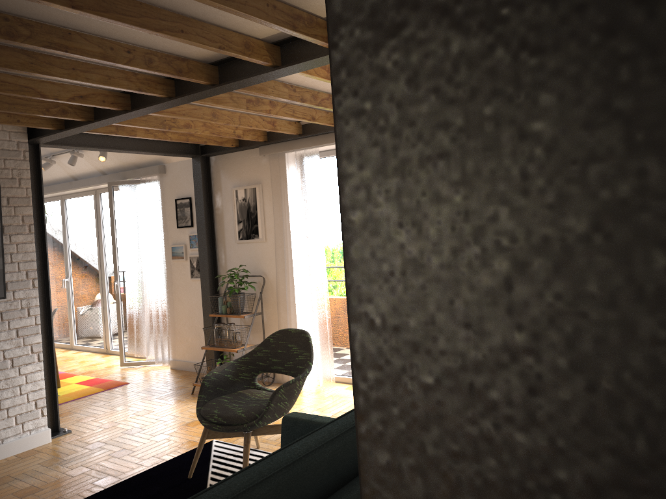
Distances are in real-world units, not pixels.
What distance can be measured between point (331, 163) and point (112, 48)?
2.97 metres

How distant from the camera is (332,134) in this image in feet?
16.8

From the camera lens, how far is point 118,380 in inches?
248

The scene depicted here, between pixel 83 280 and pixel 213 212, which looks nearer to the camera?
pixel 213 212

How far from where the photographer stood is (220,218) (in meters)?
6.13

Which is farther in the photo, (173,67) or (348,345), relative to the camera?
(348,345)

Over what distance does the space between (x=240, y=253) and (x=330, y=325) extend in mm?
1320

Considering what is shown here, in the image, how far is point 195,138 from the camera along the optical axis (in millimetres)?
5324

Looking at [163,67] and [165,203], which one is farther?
[165,203]

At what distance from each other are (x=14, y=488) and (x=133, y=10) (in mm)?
3113

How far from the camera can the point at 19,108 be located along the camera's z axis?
3.66 meters

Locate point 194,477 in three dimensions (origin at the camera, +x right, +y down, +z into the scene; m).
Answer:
(-0.87, 1.59, 3.63)

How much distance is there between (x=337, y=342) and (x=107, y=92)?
10.3 ft

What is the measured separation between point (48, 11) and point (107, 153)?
185 inches

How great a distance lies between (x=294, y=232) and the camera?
5.47 m

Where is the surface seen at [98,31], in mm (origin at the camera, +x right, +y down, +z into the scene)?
(-1091, -901, 2681)

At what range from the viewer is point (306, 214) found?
542 centimetres

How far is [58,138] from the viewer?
4.48 metres

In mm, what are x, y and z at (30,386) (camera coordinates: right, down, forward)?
(-2306, 1234, 4389)

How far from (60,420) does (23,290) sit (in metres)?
1.35

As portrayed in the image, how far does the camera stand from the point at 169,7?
2.46 metres

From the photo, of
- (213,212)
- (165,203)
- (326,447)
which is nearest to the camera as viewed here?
(326,447)

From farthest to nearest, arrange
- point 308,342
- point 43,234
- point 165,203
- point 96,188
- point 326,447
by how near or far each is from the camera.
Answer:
point 96,188 > point 165,203 > point 43,234 > point 308,342 > point 326,447
